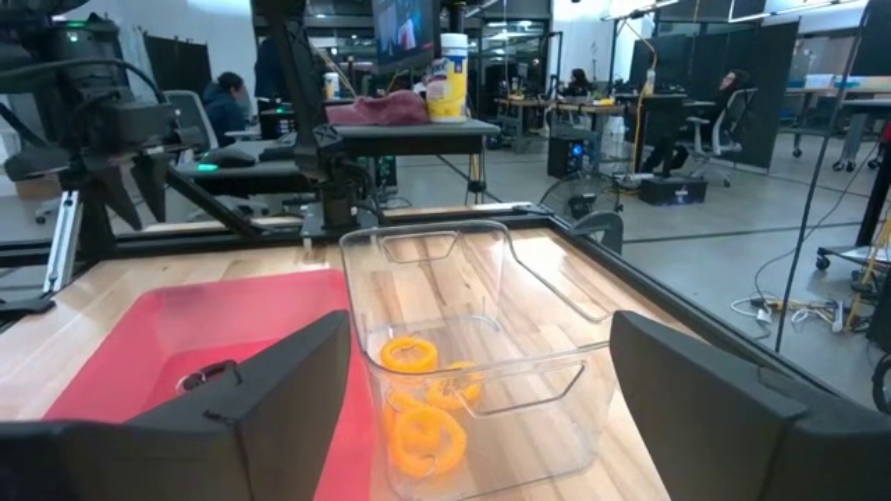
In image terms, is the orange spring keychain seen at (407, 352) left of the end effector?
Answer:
Yep
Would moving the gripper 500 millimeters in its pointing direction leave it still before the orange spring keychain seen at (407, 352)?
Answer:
Nope
